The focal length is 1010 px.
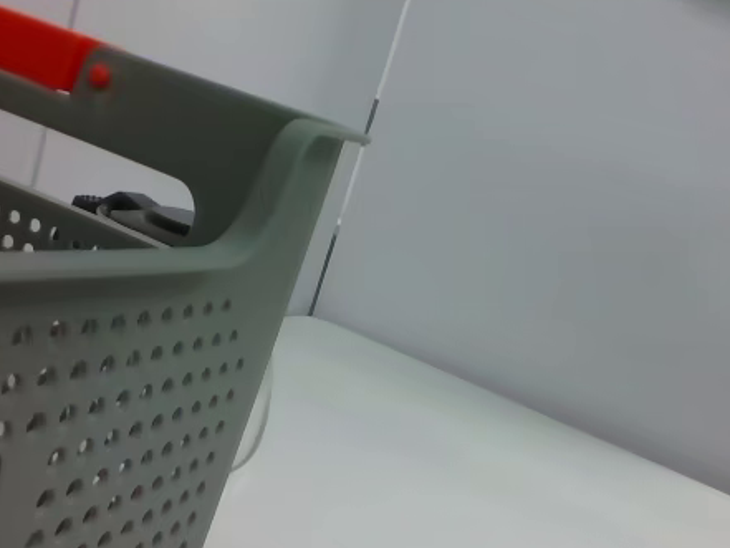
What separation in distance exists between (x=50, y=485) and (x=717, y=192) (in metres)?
0.689

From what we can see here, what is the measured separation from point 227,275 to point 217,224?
11.6cm

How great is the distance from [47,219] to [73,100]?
0.047m

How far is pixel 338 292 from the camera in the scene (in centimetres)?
92.5

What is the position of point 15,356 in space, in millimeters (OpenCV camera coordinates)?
(-67, 16, 194)

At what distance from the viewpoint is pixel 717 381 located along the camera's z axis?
0.815 metres

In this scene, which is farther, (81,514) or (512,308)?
(512,308)

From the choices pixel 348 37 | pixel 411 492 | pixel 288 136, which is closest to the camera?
pixel 288 136

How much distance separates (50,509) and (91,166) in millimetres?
413

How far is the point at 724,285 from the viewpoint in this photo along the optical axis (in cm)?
80.9

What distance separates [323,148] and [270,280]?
4.2 cm

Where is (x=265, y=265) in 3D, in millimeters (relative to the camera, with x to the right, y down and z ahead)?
(-28, -2, 282)

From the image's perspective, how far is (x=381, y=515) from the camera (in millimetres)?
515

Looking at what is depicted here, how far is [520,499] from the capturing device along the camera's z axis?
60.9 centimetres

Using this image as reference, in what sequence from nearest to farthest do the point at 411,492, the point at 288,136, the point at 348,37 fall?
the point at 288,136 < the point at 411,492 < the point at 348,37

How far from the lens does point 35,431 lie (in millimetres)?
209

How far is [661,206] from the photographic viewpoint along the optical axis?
2.694 feet

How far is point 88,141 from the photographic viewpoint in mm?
378

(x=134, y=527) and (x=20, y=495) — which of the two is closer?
(x=20, y=495)

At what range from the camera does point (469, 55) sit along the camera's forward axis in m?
0.869

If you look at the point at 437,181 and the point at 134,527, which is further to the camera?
the point at 437,181

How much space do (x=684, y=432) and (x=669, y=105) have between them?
10.42 inches

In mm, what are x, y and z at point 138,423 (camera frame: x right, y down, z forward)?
(-56, 37, 249)
